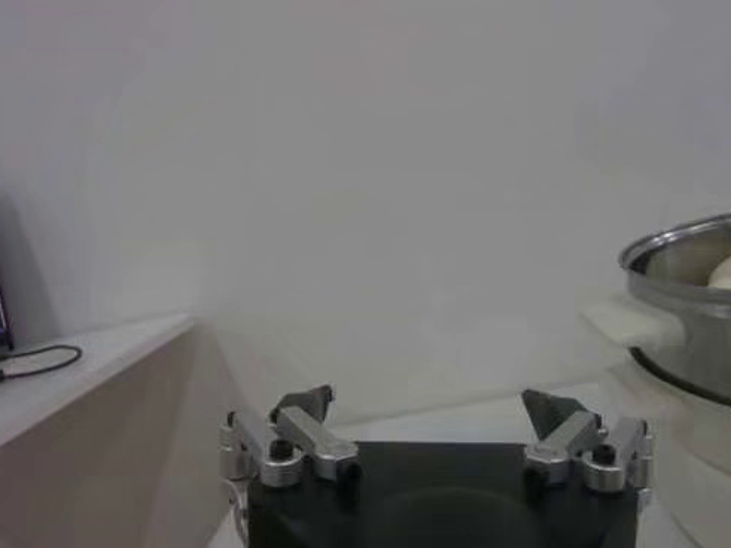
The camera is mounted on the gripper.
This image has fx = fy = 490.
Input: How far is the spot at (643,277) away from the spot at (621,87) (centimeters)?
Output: ~36.0 centimeters
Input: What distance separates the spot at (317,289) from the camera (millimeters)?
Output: About 686 millimeters.
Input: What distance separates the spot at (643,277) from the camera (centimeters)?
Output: Around 33.1 centimeters.
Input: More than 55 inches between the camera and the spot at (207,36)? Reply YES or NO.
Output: NO.
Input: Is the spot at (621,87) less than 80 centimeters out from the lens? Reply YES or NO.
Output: YES.
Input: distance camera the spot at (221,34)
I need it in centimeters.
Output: The spot at (221,34) sits about 65.6 centimeters away.
